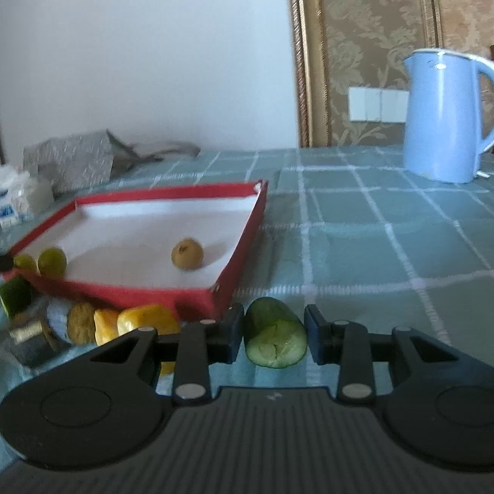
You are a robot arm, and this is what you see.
**If the photo is cropped starting at the upper edge, would the small yellow-brown fruit at pixel [187, 252] be removed before the blue kettle?**
no

**Would an on-camera flash light the small yellow-brown fruit at pixel [187, 252] more strongly than the blue kettle?**
yes

**If a laser pointer's dot moved from the small yellow-brown fruit at pixel [187, 252] to the blue kettle on a screen displaying this picture, would it travel right or left?**
right

**Moving straight at a fixed speed, which of the blue kettle or the small yellow-brown fruit at pixel [187, 252] would take the camera fewer seconds to touch?**
the small yellow-brown fruit

**Compared with the blue kettle, which side edge of the frame is the small yellow-brown fruit at pixel [187, 252] closer to, left or right?**
left

